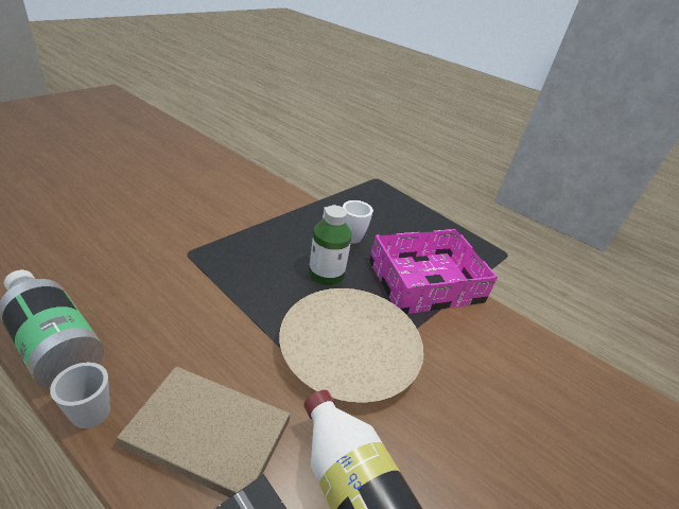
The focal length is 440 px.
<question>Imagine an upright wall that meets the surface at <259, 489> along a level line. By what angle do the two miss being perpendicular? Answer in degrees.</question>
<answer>approx. 0 deg</answer>
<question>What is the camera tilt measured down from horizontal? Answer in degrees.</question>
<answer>approx. 38 deg</answer>
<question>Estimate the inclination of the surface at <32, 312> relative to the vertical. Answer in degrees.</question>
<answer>approx. 75 deg</answer>
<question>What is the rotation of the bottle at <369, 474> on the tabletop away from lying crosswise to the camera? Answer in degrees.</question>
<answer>approx. 61 deg</answer>
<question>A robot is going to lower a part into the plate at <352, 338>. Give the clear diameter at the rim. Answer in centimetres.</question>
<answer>approx. 17.9 cm</answer>
